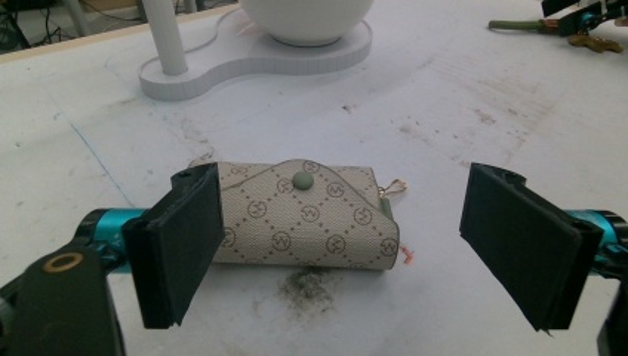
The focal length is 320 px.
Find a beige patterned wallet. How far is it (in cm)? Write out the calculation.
Position in the image: (308, 215)
Edge pixels: (306, 264), (310, 160)
Size in the image = sqrt((310 - 306)^2 + (264 - 160)^2) = 104 px
Actual size ≈ 5.2 cm
Distance = focal length * actual size / size in the image = 320 * 5.2 / 104 = 16.0 cm
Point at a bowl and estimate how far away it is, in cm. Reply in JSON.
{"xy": [304, 22], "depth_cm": 28.2}
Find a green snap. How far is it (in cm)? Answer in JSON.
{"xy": [301, 180], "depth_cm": 15.9}
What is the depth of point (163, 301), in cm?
6.9
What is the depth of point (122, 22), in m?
1.937
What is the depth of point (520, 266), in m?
0.080
